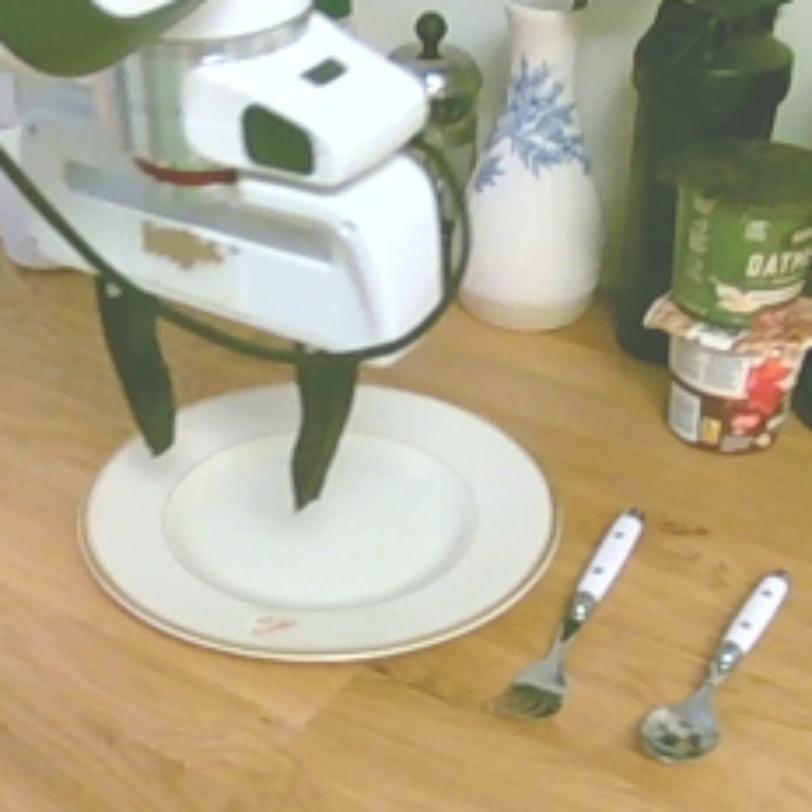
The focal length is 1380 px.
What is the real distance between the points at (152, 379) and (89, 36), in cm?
24.5
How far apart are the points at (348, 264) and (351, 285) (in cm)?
0.9
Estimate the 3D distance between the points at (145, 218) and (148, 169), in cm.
3.6
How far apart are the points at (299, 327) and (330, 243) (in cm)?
4.3
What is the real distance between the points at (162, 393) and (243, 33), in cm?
20.4
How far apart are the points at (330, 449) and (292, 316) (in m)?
0.08
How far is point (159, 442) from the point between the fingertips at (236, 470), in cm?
4.1
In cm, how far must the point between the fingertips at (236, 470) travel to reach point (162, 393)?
5.0
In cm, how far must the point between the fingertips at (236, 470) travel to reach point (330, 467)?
5.3
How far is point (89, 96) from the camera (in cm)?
57.0
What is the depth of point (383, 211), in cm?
50.9
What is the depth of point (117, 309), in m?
0.63
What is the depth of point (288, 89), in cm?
49.5
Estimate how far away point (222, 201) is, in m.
0.55
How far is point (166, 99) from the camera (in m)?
0.50
